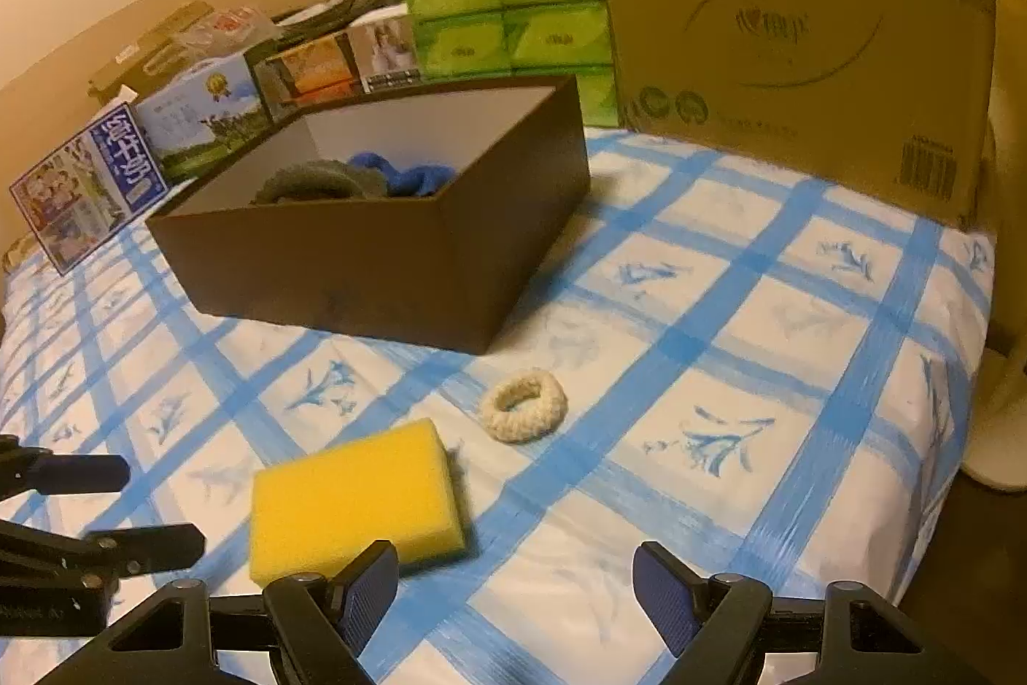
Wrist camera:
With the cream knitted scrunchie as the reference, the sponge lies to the left in the picture.
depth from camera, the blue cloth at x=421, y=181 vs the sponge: farther
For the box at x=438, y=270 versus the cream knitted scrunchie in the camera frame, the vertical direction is up.
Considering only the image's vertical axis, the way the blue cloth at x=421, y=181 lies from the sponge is up.
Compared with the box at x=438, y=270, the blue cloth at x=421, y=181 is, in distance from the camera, farther.
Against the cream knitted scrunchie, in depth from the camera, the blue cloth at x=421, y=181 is farther.
